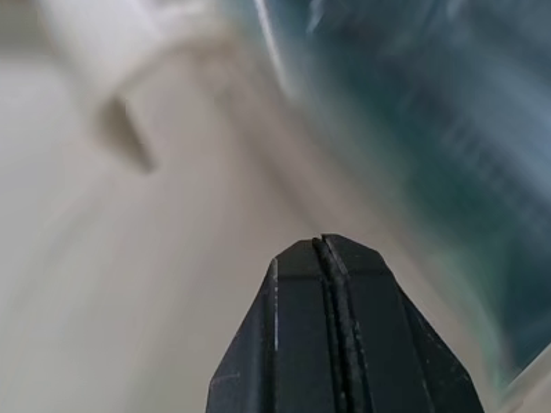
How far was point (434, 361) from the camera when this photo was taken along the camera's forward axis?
65 millimetres

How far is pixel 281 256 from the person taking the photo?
86mm

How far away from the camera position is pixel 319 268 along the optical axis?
79 mm

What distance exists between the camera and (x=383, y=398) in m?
0.059

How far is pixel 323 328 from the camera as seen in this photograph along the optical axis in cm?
6.7

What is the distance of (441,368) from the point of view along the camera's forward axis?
2.55 inches

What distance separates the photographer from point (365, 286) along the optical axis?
0.240 feet
